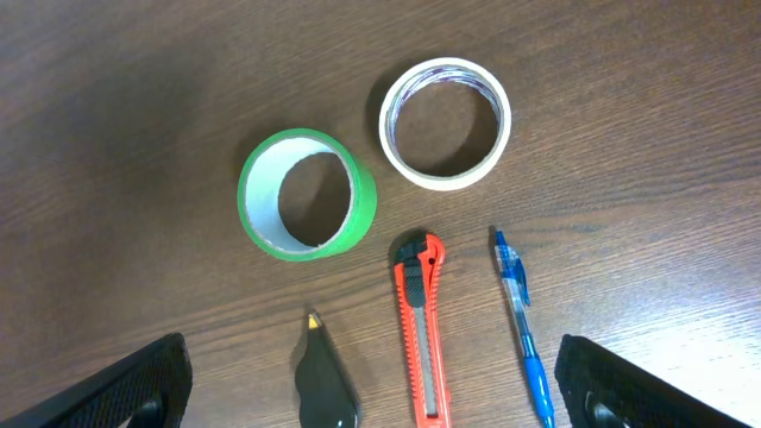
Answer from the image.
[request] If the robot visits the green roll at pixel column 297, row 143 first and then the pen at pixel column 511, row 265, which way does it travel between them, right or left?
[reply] right
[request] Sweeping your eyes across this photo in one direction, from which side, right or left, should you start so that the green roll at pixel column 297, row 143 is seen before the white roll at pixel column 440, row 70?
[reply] left
